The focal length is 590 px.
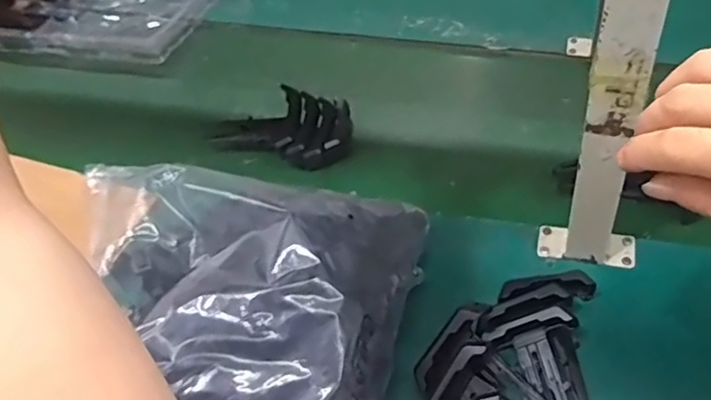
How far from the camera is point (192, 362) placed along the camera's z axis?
0.476 m

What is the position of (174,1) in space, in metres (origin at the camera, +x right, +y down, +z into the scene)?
(-0.266, -0.307, 0.995)

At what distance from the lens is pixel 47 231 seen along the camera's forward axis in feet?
0.623

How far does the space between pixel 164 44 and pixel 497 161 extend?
0.525 meters

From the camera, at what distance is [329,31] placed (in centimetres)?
91.9

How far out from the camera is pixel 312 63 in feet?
2.893

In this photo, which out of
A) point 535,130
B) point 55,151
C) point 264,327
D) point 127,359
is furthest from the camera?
point 55,151

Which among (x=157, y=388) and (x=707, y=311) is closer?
(x=157, y=388)

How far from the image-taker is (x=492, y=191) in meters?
0.663

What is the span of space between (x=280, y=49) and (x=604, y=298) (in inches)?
23.33

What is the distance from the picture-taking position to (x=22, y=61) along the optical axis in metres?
0.948

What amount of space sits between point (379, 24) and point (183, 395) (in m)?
0.622

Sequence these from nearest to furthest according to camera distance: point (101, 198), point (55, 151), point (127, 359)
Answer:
point (127, 359), point (101, 198), point (55, 151)

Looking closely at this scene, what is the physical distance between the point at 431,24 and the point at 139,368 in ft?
2.573

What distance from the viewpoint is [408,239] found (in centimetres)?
57.1

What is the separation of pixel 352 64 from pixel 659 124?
63.4 centimetres

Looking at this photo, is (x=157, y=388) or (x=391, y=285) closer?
(x=157, y=388)

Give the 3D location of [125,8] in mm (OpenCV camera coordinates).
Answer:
(-339, -295, 1010)

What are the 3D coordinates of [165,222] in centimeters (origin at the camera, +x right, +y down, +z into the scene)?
(-16.4, 2.0, 58.7)

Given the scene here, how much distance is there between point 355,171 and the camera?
29.29 inches

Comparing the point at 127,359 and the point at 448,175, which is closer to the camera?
the point at 127,359

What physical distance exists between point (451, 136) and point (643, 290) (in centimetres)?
29.7

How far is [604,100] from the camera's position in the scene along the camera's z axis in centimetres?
42.0
